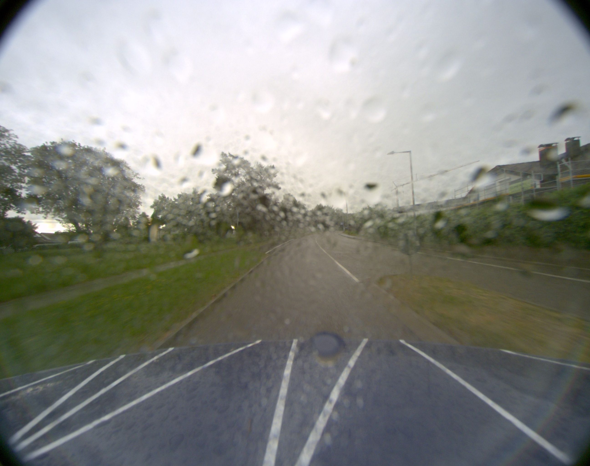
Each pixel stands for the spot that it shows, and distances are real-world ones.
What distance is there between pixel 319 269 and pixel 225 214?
85.8ft

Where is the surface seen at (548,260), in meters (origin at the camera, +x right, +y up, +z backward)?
(10.24, -1.01, -8.40)

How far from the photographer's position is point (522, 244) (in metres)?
9.80

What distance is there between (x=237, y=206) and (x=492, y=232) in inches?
998

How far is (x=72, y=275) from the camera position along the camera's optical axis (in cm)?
719

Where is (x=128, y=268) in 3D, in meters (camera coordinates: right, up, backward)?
(-7.65, -1.50, -9.42)

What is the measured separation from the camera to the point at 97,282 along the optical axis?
7.67 meters

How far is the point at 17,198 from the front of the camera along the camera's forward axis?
21908 mm

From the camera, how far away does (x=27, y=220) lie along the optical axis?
29.6m

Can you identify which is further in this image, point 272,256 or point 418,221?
point 418,221

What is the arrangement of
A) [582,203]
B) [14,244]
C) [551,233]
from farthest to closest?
[14,244], [551,233], [582,203]

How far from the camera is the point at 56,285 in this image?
21.1ft

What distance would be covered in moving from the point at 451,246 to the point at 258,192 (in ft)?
79.6

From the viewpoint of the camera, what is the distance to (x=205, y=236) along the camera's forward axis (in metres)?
43.1

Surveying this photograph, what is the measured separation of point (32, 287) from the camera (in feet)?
19.5

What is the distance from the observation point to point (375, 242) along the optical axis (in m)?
23.6

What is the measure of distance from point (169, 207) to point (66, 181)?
17660 mm

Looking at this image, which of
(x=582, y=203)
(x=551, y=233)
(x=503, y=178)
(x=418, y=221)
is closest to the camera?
(x=582, y=203)

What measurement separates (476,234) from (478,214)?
4.10 feet

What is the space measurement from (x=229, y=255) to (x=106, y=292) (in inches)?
295

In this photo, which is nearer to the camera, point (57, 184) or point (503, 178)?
point (57, 184)

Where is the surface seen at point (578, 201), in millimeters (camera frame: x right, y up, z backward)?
(11152, 1345, -8169)

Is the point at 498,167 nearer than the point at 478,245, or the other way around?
the point at 478,245
